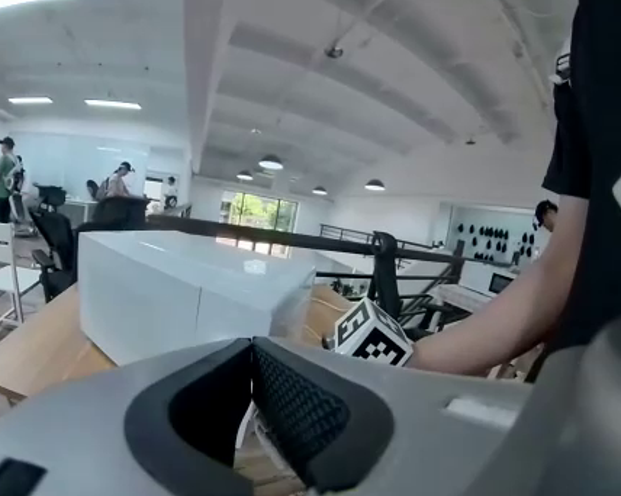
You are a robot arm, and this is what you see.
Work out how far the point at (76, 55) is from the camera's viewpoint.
1.62 metres

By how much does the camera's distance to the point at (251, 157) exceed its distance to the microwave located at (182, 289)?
5.67 metres

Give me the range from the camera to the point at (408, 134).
5.10 metres

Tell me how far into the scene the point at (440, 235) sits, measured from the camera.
6.08 metres

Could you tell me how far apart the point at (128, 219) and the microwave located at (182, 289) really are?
1.00 metres

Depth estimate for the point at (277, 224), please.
6.44 metres

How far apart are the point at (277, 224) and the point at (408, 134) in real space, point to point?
4.27 metres

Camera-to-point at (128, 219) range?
0.87 metres

